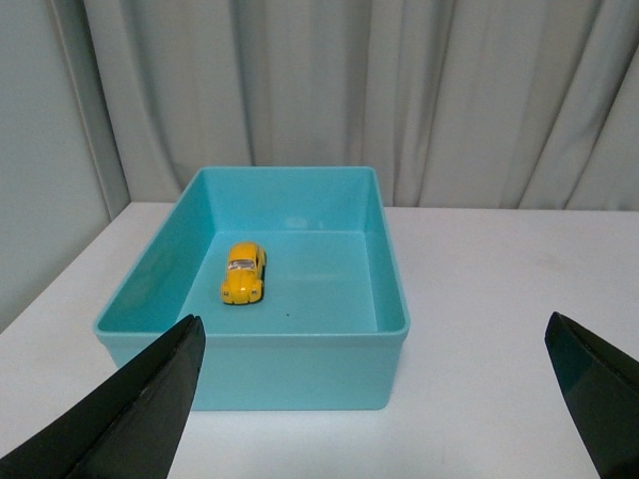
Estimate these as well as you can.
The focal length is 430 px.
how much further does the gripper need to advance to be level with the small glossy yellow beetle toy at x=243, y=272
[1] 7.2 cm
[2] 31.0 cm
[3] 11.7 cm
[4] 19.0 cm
[2]
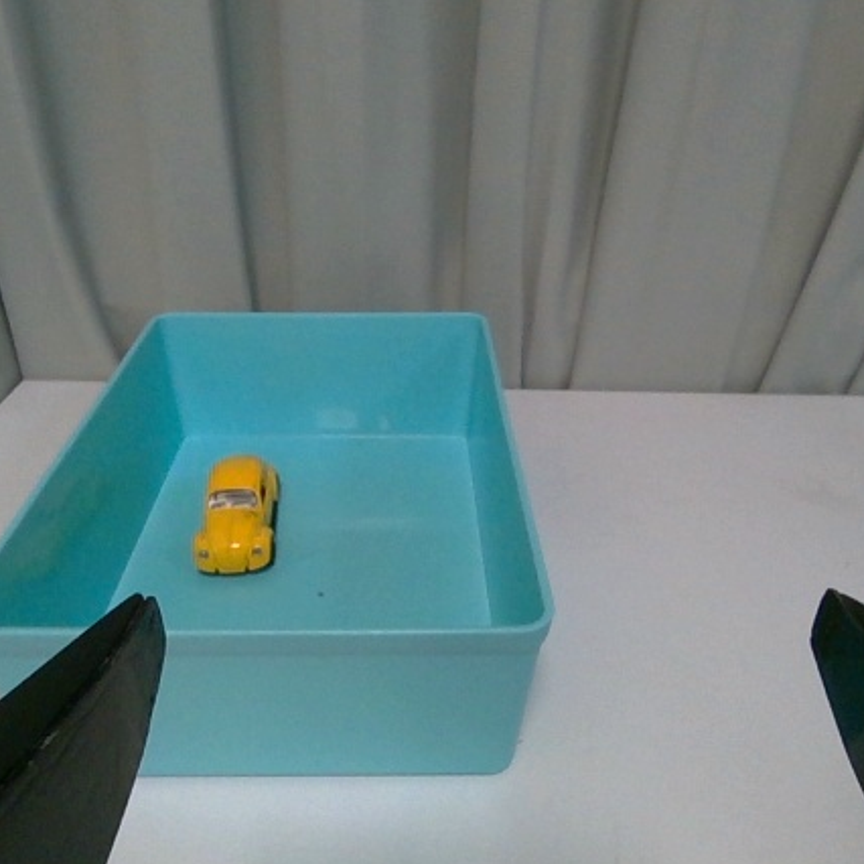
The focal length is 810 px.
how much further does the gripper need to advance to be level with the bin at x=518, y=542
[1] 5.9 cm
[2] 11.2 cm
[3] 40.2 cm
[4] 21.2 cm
[4]
